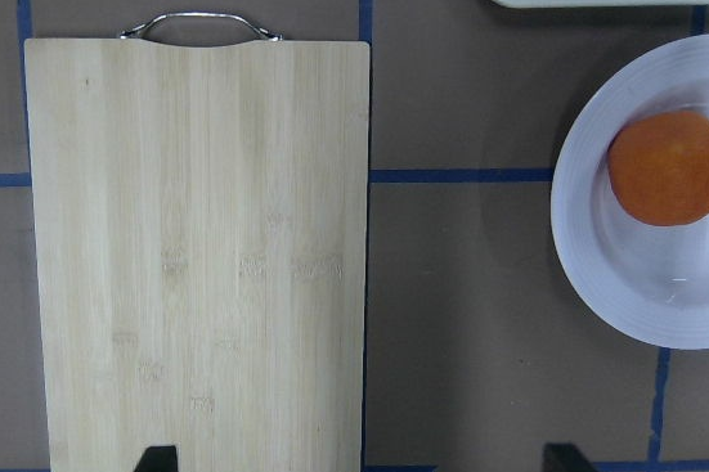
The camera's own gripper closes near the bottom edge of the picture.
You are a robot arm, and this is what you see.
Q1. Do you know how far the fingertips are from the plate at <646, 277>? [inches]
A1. approx 14.5in

